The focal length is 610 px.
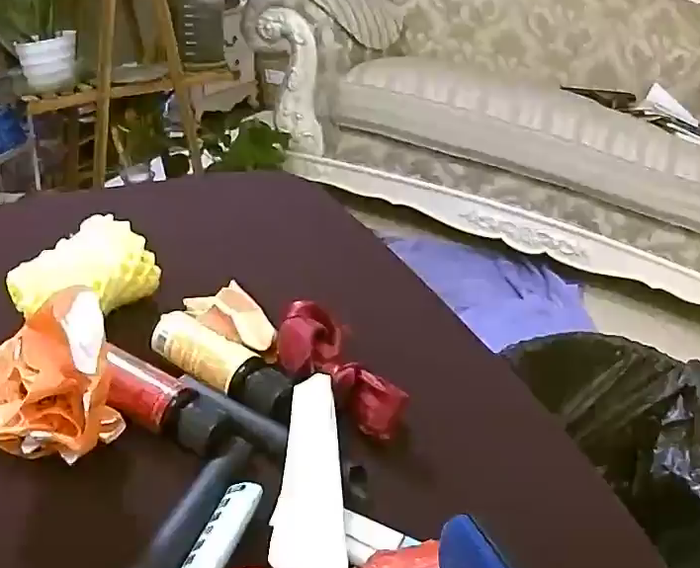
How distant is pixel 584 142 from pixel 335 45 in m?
0.751

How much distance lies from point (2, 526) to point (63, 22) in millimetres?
1438

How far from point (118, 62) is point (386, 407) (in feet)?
4.701

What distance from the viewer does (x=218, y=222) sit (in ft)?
1.317

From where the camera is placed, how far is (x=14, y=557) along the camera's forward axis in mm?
165

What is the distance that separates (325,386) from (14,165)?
1674 mm

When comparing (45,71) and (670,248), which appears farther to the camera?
(670,248)

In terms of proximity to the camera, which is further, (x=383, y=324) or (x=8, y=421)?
(x=383, y=324)

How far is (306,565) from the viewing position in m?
0.155

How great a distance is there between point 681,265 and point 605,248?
0.769 ft

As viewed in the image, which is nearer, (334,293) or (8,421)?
(8,421)

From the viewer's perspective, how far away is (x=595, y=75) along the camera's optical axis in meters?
1.926

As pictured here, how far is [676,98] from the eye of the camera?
6.011 feet

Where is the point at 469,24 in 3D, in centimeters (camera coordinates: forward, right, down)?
(204.4, 47.4, -93.6)

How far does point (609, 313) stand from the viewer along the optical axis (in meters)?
1.592

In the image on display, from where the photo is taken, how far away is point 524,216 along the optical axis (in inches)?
65.30

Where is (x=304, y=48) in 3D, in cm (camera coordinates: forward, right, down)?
(169.6, -10.4, -69.3)

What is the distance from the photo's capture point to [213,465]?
0.206 meters

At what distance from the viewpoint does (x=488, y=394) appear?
27.8 cm

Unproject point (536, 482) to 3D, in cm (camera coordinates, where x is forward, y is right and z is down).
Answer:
(23.3, 8.0, 7.8)

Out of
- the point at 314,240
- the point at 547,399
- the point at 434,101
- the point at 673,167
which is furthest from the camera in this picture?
the point at 434,101

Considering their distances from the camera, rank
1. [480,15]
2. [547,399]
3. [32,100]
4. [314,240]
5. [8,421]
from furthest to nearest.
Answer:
[480,15], [32,100], [547,399], [314,240], [8,421]

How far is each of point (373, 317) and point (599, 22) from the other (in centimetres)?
203.4
